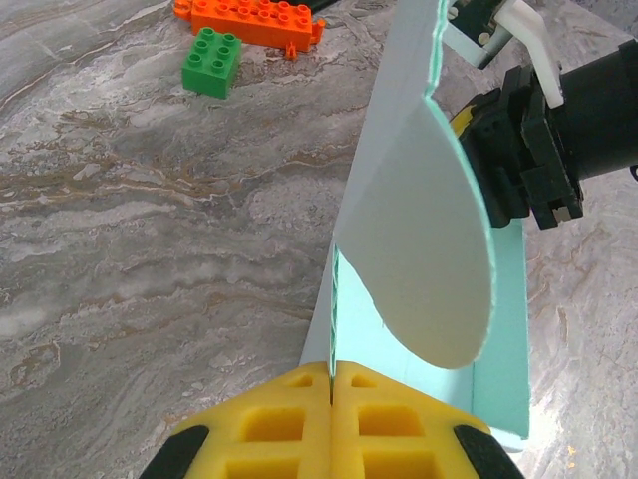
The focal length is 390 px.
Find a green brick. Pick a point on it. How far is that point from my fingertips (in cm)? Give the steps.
Where the fingertips would meet: at (329, 387), depth ~ 9.3 cm
Green brick: at (211, 62), depth ~ 27.3 cm
Ahead = object depth - fingertip depth = 27.3 - 9.3 = 18.0 cm
Right of the fingertips ~ -8.0 cm
Down from the fingertips ~ -16.0 cm
Distance = sqrt(ahead**2 + right**2 + down**2) = sqrt(18.0**2 + (-8.0)**2 + (-16.0)**2) = 25.4 cm
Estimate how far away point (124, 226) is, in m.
0.226
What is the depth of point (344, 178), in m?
0.279
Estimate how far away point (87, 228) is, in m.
0.220
